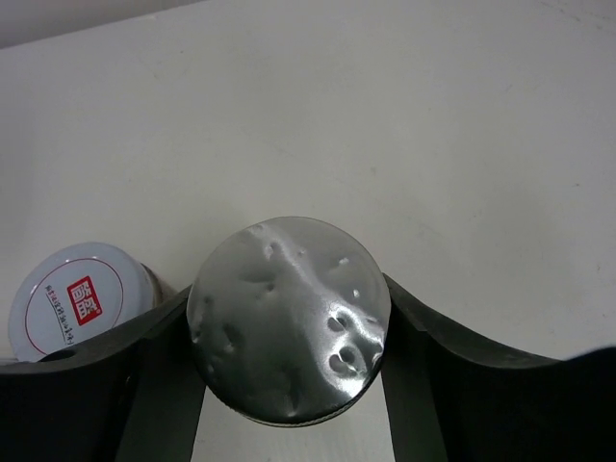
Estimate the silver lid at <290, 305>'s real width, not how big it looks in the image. 55 mm
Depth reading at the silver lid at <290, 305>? 102 mm
